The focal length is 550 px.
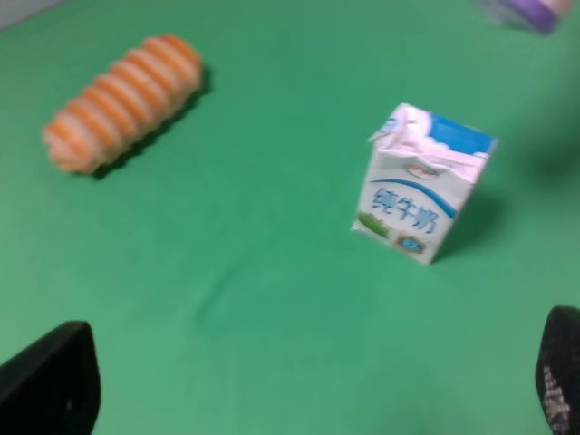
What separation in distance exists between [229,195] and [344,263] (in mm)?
104

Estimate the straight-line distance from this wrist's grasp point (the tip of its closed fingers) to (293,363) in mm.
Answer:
248

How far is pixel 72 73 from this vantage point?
0.479 meters

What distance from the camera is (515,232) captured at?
16.75 inches

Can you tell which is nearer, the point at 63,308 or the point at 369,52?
the point at 63,308

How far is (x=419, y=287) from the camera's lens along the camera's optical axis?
1.302ft

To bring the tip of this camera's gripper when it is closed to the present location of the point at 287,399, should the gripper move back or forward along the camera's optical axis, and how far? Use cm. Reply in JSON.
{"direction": "forward", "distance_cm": 22.8}

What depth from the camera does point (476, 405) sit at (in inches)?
14.07

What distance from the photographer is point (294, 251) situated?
15.96 inches

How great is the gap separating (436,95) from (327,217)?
16.5cm

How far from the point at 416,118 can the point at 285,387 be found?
191mm

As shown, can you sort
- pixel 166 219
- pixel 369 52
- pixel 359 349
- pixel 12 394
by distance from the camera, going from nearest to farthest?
pixel 12 394
pixel 359 349
pixel 166 219
pixel 369 52

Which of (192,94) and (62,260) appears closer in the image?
(62,260)

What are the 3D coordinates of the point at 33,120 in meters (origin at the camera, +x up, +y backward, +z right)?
(0.082, -0.451, -0.213)

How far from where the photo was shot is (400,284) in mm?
397

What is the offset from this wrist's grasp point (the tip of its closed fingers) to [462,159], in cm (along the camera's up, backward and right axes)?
(6.7, -20.8, 9.7)

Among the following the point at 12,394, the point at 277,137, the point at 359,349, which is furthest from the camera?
the point at 277,137

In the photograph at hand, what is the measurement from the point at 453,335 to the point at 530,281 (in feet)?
0.250

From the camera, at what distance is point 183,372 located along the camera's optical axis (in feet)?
1.168

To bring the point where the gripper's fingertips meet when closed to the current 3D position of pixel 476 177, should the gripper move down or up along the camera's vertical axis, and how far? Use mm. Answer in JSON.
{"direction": "up", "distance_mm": 56}

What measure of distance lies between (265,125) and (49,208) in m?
0.181

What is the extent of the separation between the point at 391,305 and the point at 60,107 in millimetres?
313

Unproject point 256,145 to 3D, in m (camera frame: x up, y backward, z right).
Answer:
(0.062, -0.453, -0.032)

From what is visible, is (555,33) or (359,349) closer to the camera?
(359,349)

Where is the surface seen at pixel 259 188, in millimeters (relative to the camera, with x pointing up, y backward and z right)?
(25, -431, -28)

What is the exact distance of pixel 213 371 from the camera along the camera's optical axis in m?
0.358

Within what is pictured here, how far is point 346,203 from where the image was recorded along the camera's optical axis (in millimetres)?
429
